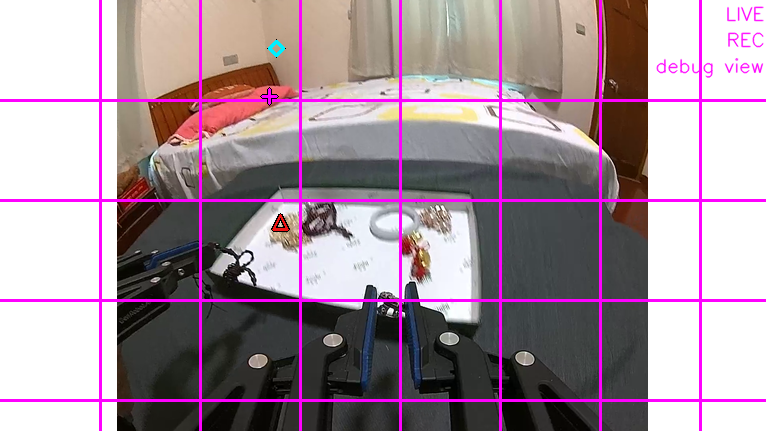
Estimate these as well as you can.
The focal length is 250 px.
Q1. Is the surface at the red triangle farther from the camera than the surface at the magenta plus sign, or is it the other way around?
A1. surface at the magenta plus sign

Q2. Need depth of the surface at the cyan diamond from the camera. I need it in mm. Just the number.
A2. 1821

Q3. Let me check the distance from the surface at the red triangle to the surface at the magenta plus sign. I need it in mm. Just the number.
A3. 1460

